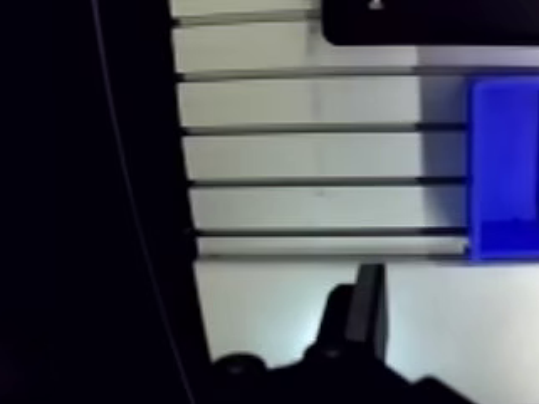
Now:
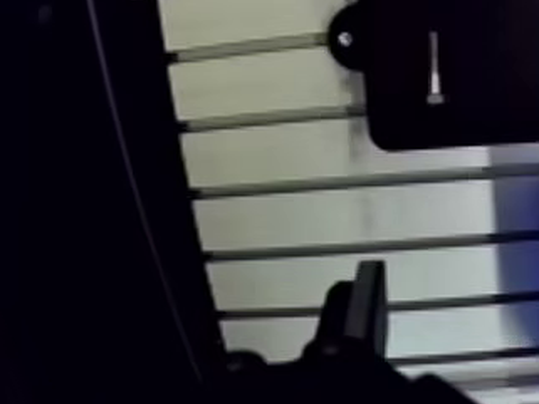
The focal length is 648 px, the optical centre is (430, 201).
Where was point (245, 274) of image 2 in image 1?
[216, 148]
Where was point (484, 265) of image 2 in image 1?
[410, 150]
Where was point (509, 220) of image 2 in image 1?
[432, 112]
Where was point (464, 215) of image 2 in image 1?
[395, 105]
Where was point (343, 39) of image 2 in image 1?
out of view
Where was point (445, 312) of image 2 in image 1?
[377, 189]
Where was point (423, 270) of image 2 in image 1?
[360, 152]
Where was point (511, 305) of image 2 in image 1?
[432, 188]
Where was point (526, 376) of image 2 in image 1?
[444, 254]
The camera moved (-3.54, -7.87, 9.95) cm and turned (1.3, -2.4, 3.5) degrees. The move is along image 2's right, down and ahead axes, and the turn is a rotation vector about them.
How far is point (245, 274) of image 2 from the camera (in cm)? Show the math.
Same point in image 1: (216, 148)
Lens distortion: too large to triangulate
Estimated depth: about 46.5 cm
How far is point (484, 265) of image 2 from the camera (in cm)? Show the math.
Same point in image 1: (410, 150)
Lens distortion: small
Without the rotation = (410, 150) rotated by (-1.3, 2.4, -3.5) degrees = (435, 165)
Shift in y = 165 - 265 = -100 px
Pixels from centre = 165 - 201 = -36 px
Depth = (focal length * move down - pixels from centre * move ahead) / shift = (648 * (-7.87) - (-36) * 9.95) / (-100) = (-5099.76 - (-358.2)) / (-100) = -4741.56 / (-100) = 47.4 cm
